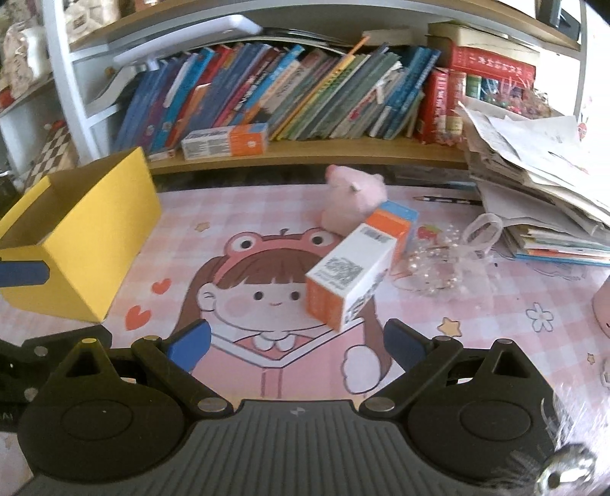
| nearest pick (the point at <299, 339>, the point at <363, 113>) | The point at <299, 339> |
| the point at <239, 146> z-depth | 443 mm |
| farther of the point at <132, 209> and the point at <220, 319> | The point at <132, 209> |
| dist the point at <197, 33> to the point at <191, 353> | 395 mm |
| the point at <191, 353> distance from viewpoint | 102 mm |
| the point at <197, 33> distance to camera | 284 mm |
| the point at <239, 146> to the point at <363, 113> dist | 221 mm |
